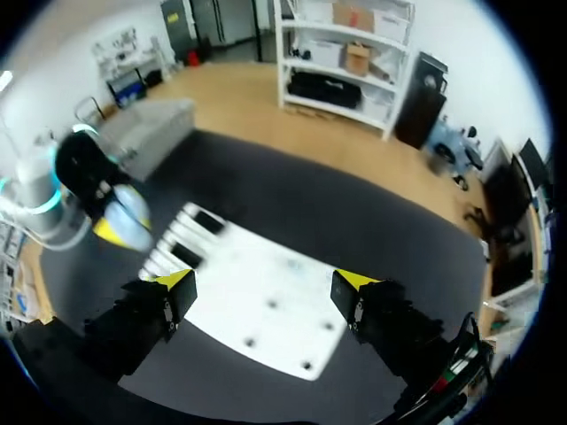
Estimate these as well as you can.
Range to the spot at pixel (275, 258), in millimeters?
Around 252 mm
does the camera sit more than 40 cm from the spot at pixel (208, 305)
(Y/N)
N
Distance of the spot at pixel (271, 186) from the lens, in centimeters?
Around 32.3 cm
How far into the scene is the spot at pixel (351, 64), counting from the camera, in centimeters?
Around 106.7 cm
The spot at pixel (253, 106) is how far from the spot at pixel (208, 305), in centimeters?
Around 202.9 cm
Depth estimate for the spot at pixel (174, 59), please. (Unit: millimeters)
Around 3105 mm
